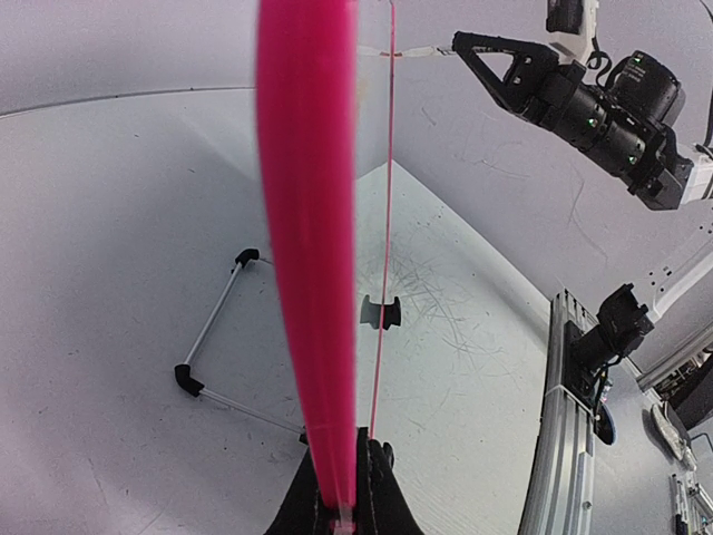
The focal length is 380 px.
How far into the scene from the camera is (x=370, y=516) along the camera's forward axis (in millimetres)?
65

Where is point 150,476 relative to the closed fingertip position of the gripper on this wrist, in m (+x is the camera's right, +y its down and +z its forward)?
(-0.121, 0.081, 0.092)

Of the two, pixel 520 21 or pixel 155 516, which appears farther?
pixel 520 21

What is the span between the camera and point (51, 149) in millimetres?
311

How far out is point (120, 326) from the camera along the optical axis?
24.3 centimetres

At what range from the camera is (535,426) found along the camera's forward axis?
0.403 metres

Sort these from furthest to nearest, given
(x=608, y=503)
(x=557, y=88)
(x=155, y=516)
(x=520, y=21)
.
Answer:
(x=520, y=21) > (x=608, y=503) > (x=557, y=88) > (x=155, y=516)

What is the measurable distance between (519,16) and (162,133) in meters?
0.646

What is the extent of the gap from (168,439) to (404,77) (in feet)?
2.451

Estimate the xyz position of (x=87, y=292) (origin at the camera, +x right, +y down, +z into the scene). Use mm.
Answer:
(-199, 24, 244)

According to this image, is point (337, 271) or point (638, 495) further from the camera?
point (638, 495)

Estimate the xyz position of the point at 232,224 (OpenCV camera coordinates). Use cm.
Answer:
(-11.9, -3.8, 38.2)

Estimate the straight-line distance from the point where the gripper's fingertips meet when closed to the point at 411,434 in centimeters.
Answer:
25.1

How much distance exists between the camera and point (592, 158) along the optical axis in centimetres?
30.0

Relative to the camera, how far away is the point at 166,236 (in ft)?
1.062

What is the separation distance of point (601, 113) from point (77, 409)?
1.530ft

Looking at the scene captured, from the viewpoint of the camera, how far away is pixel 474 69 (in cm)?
29.1

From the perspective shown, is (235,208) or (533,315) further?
(533,315)

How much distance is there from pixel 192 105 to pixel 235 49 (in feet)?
0.551

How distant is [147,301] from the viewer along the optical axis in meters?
0.270

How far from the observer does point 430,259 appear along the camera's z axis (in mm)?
549

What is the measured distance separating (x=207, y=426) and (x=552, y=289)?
70.8 centimetres

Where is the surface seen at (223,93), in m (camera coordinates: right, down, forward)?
(-0.214, -0.290, 0.589)

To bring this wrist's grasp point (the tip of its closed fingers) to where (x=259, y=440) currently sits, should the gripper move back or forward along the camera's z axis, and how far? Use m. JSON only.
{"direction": "forward", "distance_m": 0.148}

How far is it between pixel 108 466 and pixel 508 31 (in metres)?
0.821

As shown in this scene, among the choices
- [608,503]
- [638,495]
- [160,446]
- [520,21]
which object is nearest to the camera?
[160,446]

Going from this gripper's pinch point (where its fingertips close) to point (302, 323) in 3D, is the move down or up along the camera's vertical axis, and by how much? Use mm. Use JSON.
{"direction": "up", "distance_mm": 45}
